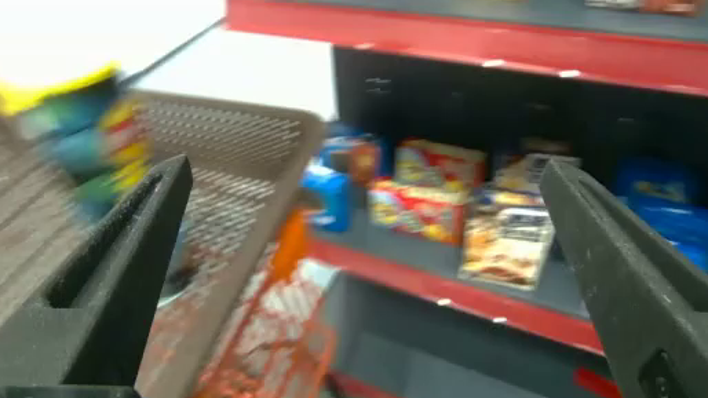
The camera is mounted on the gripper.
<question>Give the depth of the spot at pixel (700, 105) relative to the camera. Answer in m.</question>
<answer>roughly 0.640 m</answer>
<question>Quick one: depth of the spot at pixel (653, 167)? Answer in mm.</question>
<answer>roughly 687 mm</answer>
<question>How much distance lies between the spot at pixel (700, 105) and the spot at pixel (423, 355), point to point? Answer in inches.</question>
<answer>roughly 27.3 in</answer>
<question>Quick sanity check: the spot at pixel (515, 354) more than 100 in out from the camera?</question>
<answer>no</answer>
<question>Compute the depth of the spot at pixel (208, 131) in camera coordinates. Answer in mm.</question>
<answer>roughly 460 mm</answer>
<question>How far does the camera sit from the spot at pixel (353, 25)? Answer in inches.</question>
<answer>roughly 19.6 in</answer>
